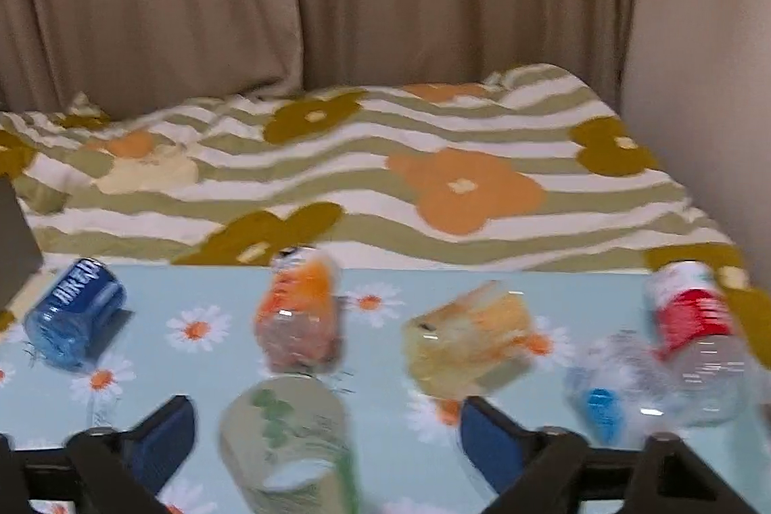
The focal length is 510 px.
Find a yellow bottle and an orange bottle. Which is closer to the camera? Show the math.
Yellow bottle: pixel (472, 335), depth ≈ 32.0 cm
Orange bottle: pixel (299, 309), depth ≈ 35.8 cm
Comparison: 32.0 < 35.8
Answer: yellow bottle
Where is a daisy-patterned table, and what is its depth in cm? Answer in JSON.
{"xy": [216, 369], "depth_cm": 39.6}
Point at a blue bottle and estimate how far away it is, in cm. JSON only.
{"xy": [76, 314], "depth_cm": 39.3}
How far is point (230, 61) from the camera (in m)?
1.37
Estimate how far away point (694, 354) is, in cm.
27.9
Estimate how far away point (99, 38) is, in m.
1.41
